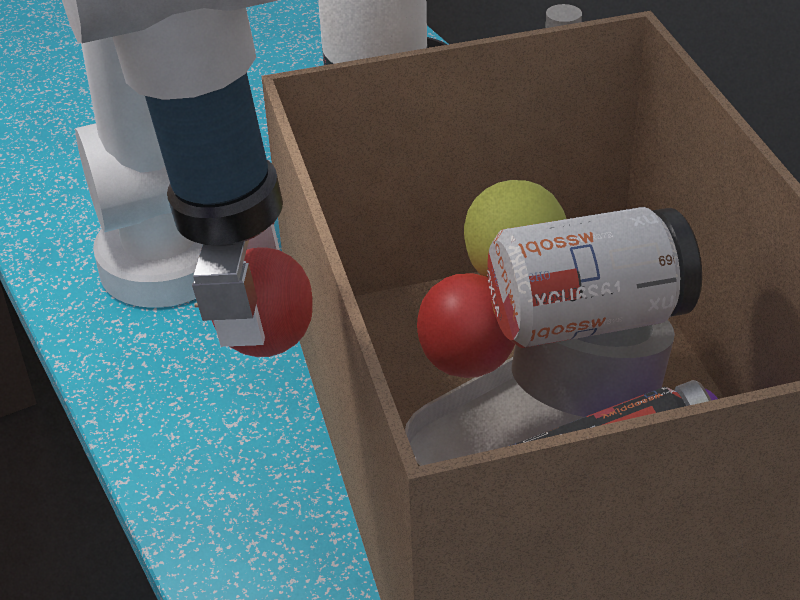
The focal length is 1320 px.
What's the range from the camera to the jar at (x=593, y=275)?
804mm

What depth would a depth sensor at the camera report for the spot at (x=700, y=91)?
929mm

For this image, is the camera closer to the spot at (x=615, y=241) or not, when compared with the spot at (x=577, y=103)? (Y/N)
Y

